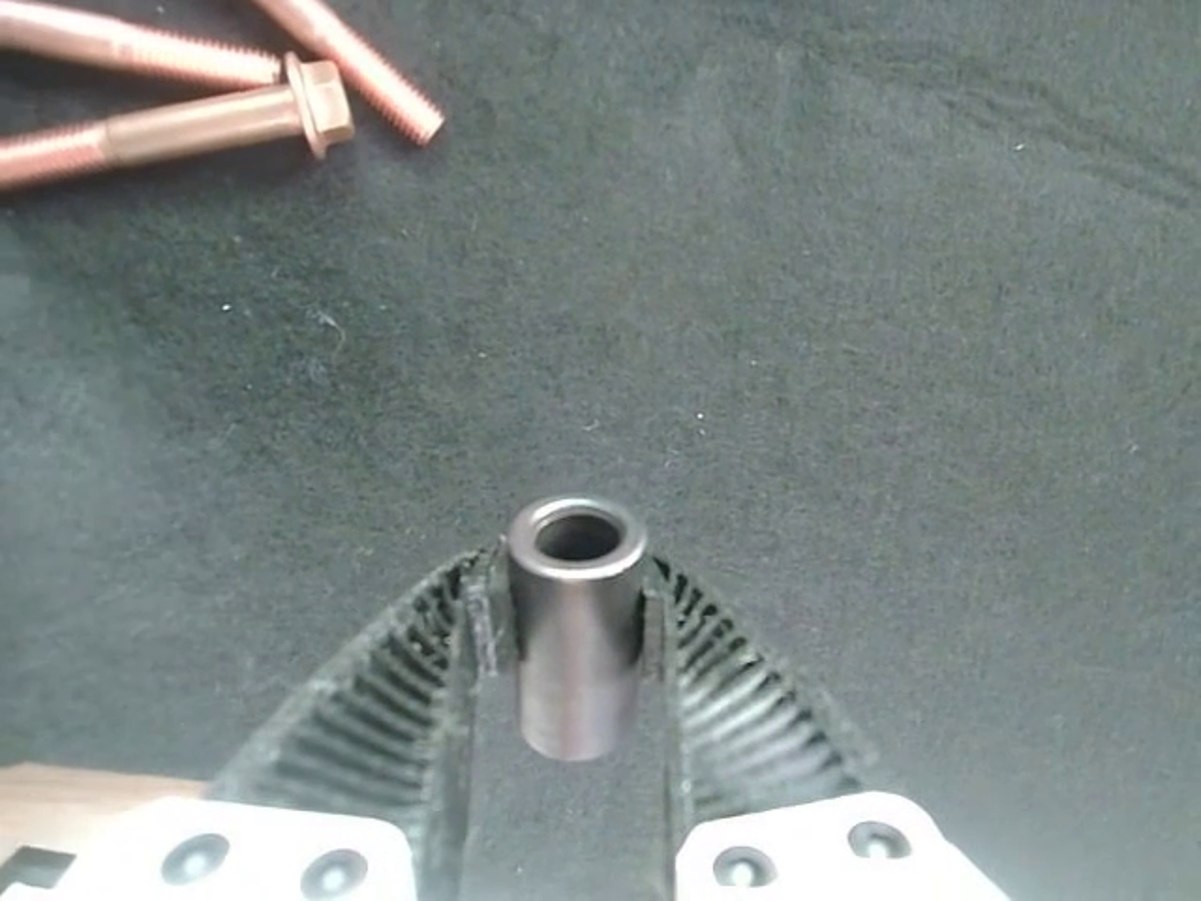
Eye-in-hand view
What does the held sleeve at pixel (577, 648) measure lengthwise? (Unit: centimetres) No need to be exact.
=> 4 centimeters
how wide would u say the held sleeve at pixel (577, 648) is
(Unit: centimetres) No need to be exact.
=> 2 centimeters
